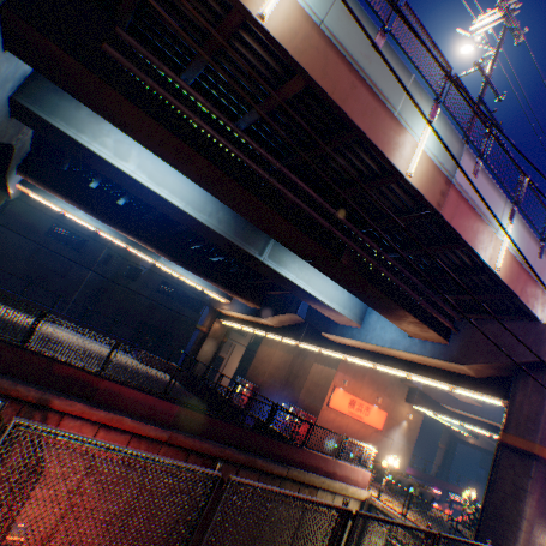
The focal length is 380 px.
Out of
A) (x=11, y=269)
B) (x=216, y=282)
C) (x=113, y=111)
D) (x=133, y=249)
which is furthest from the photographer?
(x=11, y=269)

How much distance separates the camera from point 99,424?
14.0 m

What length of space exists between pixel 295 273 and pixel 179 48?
11.3 meters

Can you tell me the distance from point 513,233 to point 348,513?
1104 cm

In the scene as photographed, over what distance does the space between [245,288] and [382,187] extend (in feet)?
65.3

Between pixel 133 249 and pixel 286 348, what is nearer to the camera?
pixel 133 249

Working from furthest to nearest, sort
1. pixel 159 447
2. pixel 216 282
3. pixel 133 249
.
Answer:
pixel 133 249 > pixel 216 282 > pixel 159 447

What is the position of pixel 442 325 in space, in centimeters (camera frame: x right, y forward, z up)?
(734, 1601, -225)

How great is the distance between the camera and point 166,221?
25.5 meters

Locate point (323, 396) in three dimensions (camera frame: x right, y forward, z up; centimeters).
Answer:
(402, 2977, -945)

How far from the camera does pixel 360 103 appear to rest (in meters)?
8.74

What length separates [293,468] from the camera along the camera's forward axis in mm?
17962

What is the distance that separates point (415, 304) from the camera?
1510 cm

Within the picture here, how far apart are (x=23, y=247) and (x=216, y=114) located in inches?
1510

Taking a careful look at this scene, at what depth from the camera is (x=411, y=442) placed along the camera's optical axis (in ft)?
114

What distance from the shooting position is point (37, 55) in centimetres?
954

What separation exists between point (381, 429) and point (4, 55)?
33195 millimetres

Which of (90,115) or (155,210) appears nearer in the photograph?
(90,115)

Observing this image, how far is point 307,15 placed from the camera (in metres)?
7.91

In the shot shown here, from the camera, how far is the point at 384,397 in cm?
3289

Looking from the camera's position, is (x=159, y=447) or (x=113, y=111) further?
(x=159, y=447)

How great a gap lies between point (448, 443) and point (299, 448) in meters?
53.0

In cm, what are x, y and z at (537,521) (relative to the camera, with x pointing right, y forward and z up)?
(869, 1215, -812)
